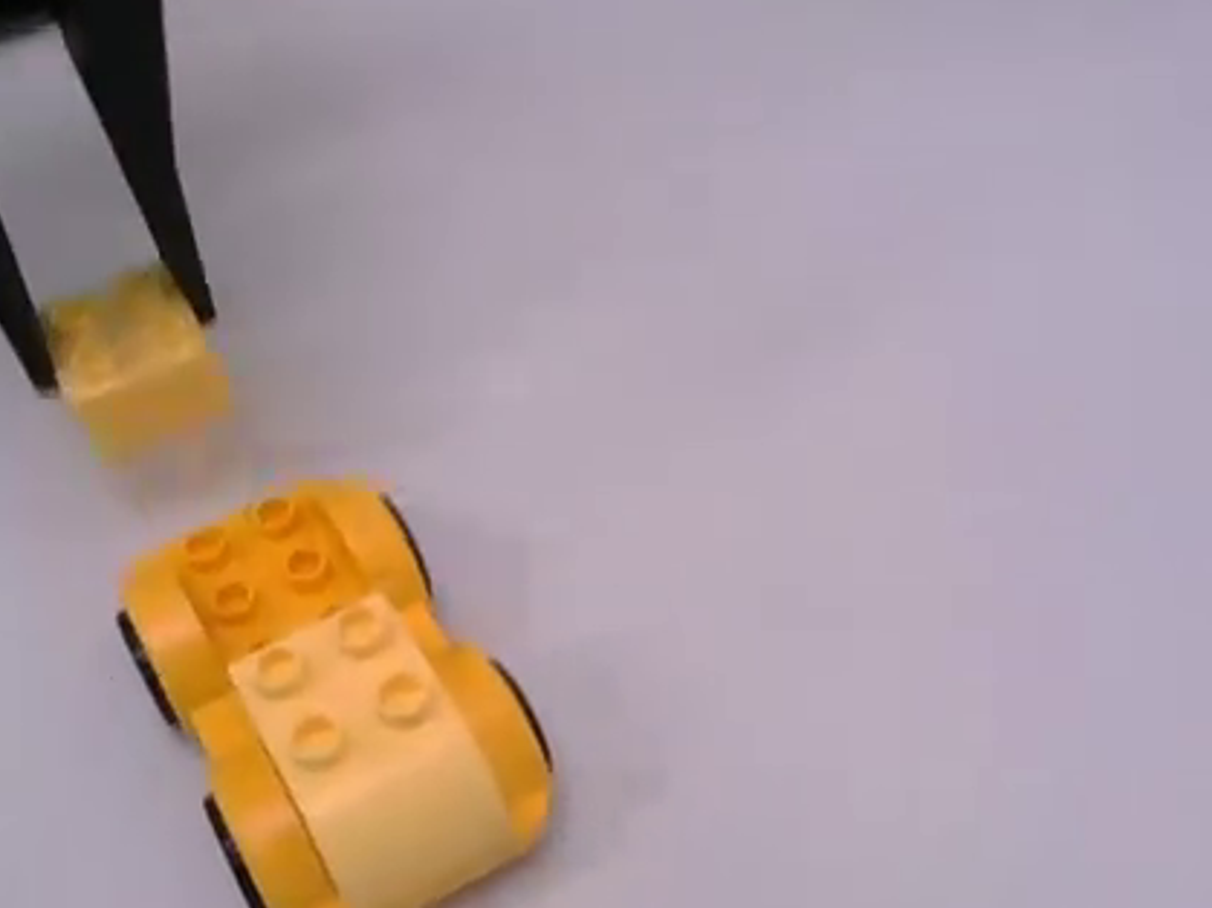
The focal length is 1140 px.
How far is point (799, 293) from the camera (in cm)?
30.4
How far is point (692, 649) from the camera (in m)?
0.24
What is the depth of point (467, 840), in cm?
19.4
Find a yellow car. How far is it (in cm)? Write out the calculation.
Position in the image: (377, 756)
Opposite edges: (209, 772), (462, 645)
Size in pixels = √((462 − 209)² + (772 − 645)²) = 283 px
Physical size ≈ 5.1 cm
Depth = focal length × physical size / size in pixels = 1140 × 5.1 / 283 = 20.5 cm
